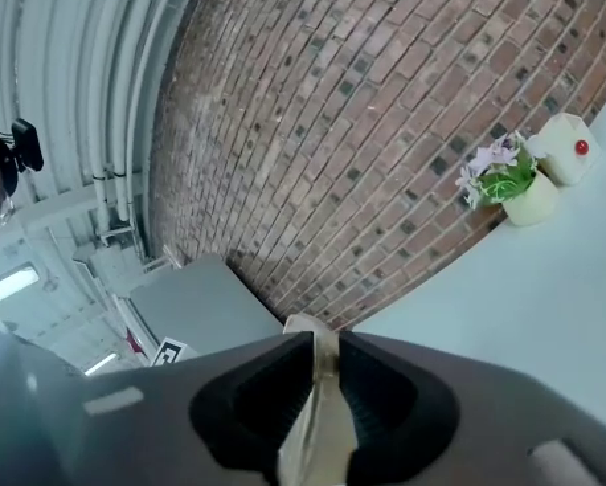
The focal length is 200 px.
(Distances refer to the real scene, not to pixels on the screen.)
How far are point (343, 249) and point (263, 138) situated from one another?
1.642 feet

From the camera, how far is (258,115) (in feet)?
2.165

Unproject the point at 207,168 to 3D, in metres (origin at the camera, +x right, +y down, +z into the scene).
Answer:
(-0.488, -0.368, 0.936)

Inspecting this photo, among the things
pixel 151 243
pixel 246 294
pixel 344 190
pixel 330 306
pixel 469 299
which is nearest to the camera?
pixel 469 299

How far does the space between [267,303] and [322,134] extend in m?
0.878

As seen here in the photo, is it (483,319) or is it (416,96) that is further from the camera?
(416,96)

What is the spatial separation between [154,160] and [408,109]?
1.653m

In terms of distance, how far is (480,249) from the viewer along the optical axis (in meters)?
0.386

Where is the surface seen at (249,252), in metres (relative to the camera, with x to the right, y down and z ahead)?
(-0.266, 0.047, 0.987)

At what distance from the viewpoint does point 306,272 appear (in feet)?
2.710

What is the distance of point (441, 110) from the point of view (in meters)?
0.369

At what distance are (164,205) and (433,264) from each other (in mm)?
1738

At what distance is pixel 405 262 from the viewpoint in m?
0.579

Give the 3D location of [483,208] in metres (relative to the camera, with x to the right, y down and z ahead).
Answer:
(0.469, -0.088, 0.397)

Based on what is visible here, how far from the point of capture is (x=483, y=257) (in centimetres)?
35.7

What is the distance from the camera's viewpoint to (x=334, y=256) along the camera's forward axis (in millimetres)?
719

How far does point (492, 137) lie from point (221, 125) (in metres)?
0.967

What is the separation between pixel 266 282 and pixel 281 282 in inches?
4.11

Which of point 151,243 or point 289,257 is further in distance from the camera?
point 151,243

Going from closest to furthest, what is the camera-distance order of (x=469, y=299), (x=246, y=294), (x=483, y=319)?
(x=483, y=319), (x=469, y=299), (x=246, y=294)

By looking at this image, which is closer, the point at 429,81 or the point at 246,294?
the point at 429,81

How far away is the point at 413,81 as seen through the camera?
374mm

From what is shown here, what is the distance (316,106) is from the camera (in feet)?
1.766
